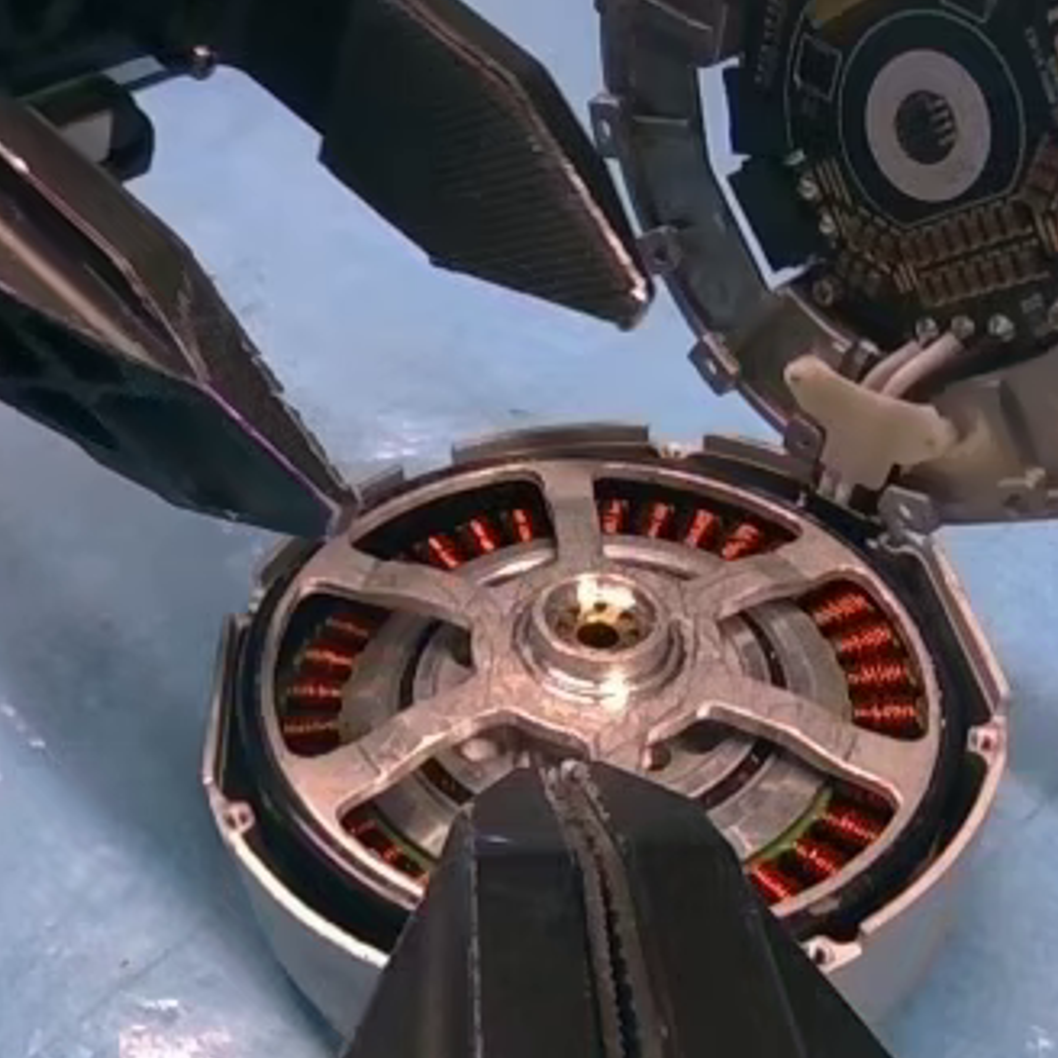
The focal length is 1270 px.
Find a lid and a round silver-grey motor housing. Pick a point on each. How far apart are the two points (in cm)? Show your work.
Lid: at (1027, 230), depth ~ 13.2 cm
Round silver-grey motor housing: at (627, 601), depth ~ 15.8 cm
Offset in the image plane ~ 5.3 cm
Depth offset = 15.8 - 13.2 = 2.6 cm
Distance = sqrt(offset in the image plane**2 + depth offset**2) = sqrt(5.3**2 + 2.6**2) = 5.9 cm
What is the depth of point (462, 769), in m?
0.146
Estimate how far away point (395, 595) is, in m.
0.162
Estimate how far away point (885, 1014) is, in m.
0.145
